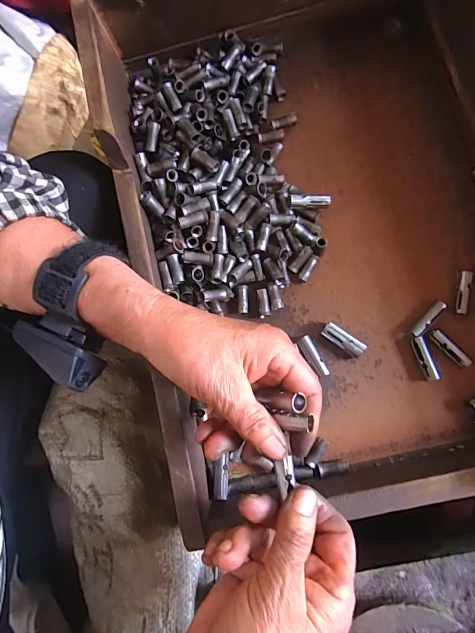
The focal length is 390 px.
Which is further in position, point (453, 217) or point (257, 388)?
point (453, 217)

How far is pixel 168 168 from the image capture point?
33.5 centimetres

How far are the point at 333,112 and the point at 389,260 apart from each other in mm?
156

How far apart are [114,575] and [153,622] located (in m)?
0.047

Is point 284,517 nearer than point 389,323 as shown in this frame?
Yes

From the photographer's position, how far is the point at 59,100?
23.82 inches

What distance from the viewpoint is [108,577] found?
12.40 inches

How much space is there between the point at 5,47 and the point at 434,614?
0.843 metres

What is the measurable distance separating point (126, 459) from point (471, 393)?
29.0 centimetres

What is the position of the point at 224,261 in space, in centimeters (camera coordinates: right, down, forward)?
(-1.1, -4.8, 33.6)

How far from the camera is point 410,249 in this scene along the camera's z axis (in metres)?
0.341

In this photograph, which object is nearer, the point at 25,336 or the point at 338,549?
the point at 338,549

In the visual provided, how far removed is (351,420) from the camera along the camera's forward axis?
32.5 centimetres

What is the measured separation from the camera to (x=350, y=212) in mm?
353

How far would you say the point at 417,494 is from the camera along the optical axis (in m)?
0.261

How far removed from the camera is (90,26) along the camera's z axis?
312mm

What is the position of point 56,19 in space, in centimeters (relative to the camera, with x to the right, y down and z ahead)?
(-30.5, -50.0, 65.0)

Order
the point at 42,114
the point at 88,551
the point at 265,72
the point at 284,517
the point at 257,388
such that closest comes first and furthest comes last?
the point at 284,517, the point at 257,388, the point at 88,551, the point at 265,72, the point at 42,114

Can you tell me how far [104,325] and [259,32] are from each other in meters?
0.335

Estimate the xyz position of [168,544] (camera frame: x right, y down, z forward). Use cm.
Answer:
(-5.5, 18.1, 30.7)

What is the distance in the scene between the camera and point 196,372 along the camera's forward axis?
0.227 metres

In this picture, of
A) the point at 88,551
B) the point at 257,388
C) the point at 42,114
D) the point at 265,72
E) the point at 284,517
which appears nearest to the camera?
the point at 284,517

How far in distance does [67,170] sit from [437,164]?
329 millimetres
